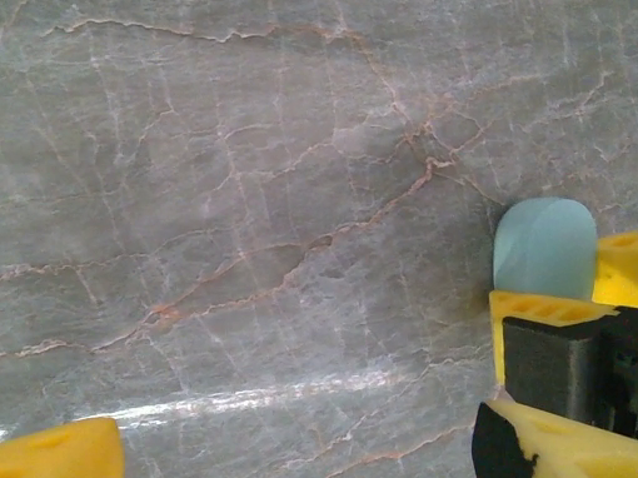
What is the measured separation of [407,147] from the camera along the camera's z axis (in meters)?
0.207

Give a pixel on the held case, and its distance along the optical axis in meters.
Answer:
[543, 249], 0.218 meters

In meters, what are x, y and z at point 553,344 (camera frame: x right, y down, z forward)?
(0.079, 0.036, 0.169)

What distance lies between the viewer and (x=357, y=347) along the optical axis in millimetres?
210

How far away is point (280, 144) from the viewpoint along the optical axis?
7.27 inches

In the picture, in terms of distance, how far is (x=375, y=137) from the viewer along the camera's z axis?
7.88 inches

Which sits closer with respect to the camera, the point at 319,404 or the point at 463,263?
the point at 319,404

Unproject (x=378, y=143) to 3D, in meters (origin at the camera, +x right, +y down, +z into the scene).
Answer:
(0.024, -0.038, 0.201)

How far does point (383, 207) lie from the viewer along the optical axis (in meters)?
0.206

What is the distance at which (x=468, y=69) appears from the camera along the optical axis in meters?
0.214

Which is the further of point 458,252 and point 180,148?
point 458,252

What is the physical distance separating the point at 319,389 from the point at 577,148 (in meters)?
0.169

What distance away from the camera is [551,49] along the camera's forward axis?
0.230 m

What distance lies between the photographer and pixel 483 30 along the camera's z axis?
0.702 feet

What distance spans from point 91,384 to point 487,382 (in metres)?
0.178

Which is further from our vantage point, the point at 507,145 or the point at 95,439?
the point at 507,145

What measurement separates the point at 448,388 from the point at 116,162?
17.5 centimetres

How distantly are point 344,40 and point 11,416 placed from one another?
0.180 metres
